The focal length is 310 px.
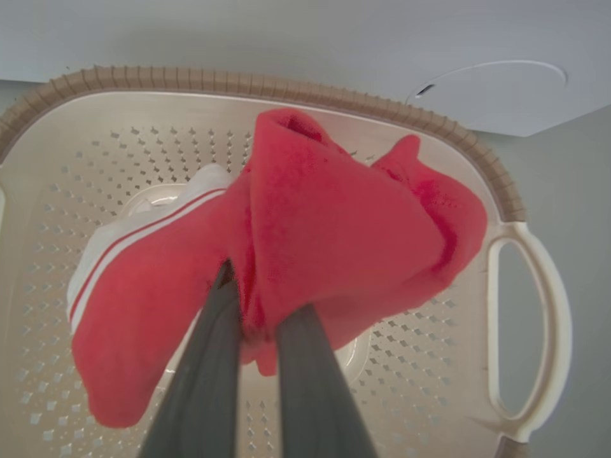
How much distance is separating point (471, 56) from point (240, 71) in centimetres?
16.4

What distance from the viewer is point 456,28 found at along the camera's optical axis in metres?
0.195

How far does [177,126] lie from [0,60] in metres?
0.187

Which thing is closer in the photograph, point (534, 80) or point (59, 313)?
point (59, 313)

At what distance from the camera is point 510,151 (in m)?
0.402

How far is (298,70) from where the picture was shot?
24.0 cm

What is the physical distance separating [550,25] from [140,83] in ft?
0.790

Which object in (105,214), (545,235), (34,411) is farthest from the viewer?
(545,235)

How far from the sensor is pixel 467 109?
0.296m

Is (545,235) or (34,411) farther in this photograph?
(545,235)

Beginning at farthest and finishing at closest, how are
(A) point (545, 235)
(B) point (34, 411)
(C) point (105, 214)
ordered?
(A) point (545, 235)
(C) point (105, 214)
(B) point (34, 411)

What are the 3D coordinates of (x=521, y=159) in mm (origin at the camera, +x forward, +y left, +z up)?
(404, -261, 84)

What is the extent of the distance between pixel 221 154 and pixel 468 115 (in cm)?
23.3

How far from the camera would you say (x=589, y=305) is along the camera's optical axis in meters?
0.400

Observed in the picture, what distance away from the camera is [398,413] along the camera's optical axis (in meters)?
0.244

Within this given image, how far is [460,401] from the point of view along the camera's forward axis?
20.9 centimetres

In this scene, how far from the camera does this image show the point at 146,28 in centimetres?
19.3

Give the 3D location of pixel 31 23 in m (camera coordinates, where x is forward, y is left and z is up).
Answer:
(0.184, 0.190, 0.144)

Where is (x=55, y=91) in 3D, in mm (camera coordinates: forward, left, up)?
(147, 133, 74)

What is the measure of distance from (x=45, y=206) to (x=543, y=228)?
1.640 ft

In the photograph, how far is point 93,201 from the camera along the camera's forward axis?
22.1cm

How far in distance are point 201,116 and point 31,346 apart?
18.0cm
